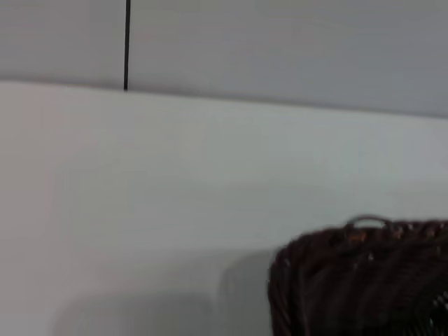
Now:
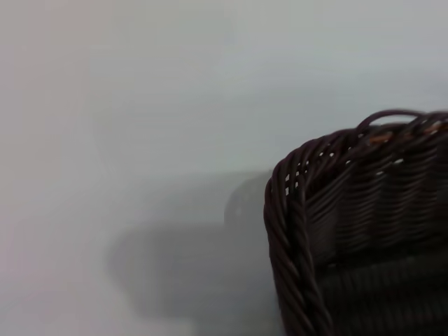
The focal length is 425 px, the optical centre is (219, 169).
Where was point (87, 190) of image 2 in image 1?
[91, 257]
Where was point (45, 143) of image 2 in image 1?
[55, 209]
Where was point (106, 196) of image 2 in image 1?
[110, 265]
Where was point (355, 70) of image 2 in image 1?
[343, 163]
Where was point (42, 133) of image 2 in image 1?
[53, 198]
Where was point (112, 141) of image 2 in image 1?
[119, 211]
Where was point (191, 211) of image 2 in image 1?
[190, 286]
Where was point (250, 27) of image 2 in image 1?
[251, 116]
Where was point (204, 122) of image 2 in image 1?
[206, 200]
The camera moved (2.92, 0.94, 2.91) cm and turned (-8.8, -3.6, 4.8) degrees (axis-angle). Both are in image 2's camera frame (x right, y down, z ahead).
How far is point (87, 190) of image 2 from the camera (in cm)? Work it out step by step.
Match in image 1: (91, 257)
Lens distortion: small
Without the rotation = (91, 257) rotated by (8.8, 3.6, -4.8) degrees = (127, 199)
Parallax in x = 127 - 87 = 40 px
Pixels from centre = 127 - 219 = -92 px
Depth = (focal length * move right - pixels from centre * move ahead) / parallax = (425 * 2.92 - (-92) * 2.91) / 40 = (1241 - (-267.72)) / 40 = 1508.72 / 40 = 37.7 cm
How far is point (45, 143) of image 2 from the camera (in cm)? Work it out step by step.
Match in image 1: (55, 209)
Lens distortion: small
Without the rotation = (55, 209) rotated by (8.8, 3.6, -4.8) degrees = (87, 156)
Parallax in x = 87 - 45 = 42 px
Pixels from centre = 87 - 219 = -132 px
Depth = (focal length * move right - pixels from centre * move ahead) / parallax = (425 * 2.92 - (-132) * 2.91) / 42 = (1241 - (-384.12)) / 42 = 1625.12 / 42 = 38.7 cm
